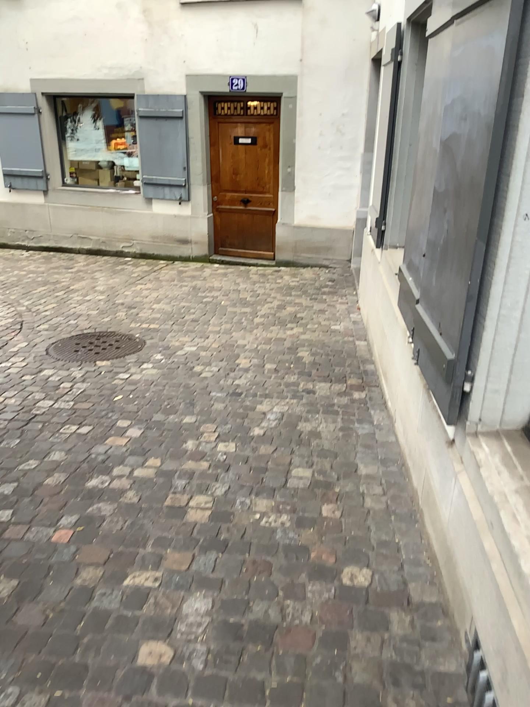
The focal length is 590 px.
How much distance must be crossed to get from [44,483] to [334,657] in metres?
1.54

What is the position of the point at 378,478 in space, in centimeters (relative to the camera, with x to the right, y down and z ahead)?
(52, 59, 264)

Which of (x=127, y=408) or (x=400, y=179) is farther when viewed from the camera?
(x=400, y=179)

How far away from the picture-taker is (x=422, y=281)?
2.21 meters

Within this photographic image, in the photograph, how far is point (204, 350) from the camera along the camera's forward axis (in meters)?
4.38

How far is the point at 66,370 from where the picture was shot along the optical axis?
4.03 meters

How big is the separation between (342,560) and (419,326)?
94 centimetres

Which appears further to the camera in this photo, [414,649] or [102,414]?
[102,414]

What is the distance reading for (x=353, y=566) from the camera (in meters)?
2.06

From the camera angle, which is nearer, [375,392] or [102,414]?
[102,414]

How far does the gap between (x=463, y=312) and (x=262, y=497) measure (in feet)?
3.85

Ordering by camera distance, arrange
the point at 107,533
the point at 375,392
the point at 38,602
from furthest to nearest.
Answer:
1. the point at 375,392
2. the point at 107,533
3. the point at 38,602

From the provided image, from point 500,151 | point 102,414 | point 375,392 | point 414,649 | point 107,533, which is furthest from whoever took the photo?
point 375,392

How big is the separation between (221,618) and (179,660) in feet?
0.62

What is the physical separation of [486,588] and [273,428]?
1.77 meters

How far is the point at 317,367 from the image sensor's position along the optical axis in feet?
13.1

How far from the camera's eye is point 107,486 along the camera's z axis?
2.60 m

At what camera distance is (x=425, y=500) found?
2.23 meters

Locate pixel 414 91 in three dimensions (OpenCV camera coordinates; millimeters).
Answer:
(962, -1630, 3760)

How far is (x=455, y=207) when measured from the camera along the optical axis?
194cm

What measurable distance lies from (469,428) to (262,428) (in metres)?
1.49

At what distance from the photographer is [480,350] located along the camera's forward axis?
1.74 meters

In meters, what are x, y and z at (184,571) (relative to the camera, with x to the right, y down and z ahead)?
(-0.28, 0.79, 2.05)
